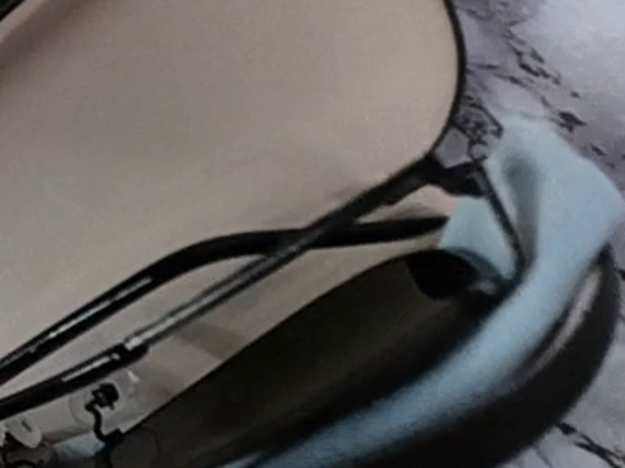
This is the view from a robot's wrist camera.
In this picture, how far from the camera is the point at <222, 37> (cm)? 9.3 cm
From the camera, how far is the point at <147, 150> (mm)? 101 mm
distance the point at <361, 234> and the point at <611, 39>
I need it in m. 0.062 m
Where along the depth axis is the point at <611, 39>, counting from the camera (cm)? 10.9 cm
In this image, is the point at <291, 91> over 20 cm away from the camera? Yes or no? No
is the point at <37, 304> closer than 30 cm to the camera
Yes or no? Yes
